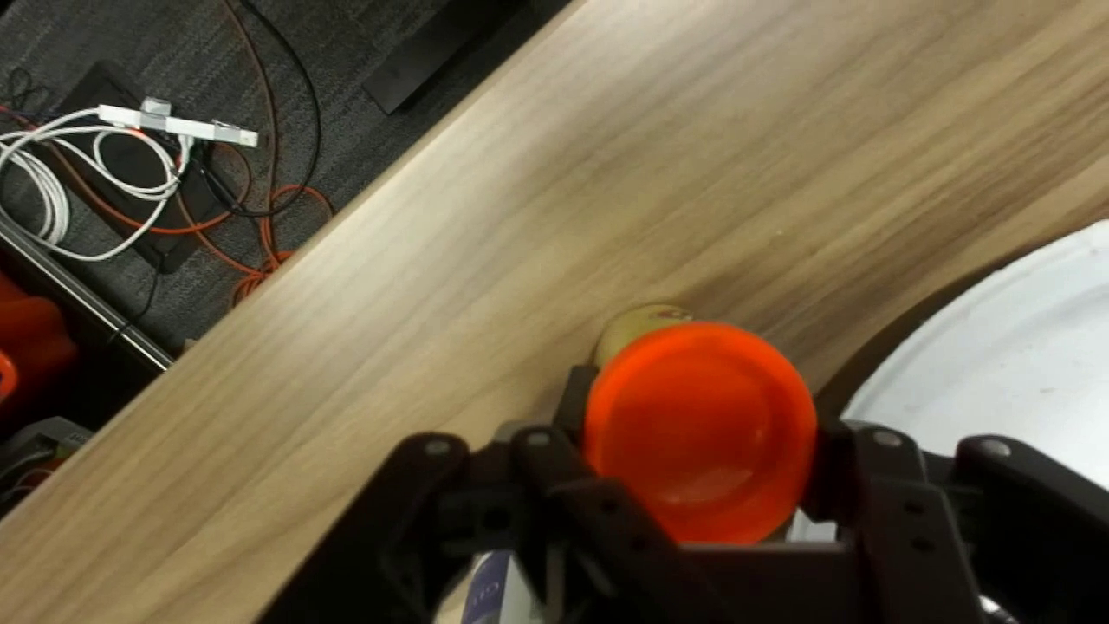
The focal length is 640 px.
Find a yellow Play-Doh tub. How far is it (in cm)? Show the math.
Position in the image: (692, 406)
Endpoints: (588, 391), (810, 472)
Size in pixels = sqrt((810 - 588)^2 + (472 - 391)^2) = 236 px
Real size: about 4.9 cm
Depth = focal length * real size / size in pixels = 640 * 4.9 / 236 = 13.3 cm
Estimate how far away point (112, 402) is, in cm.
124.7
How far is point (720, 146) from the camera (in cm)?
17.3
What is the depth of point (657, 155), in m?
0.174
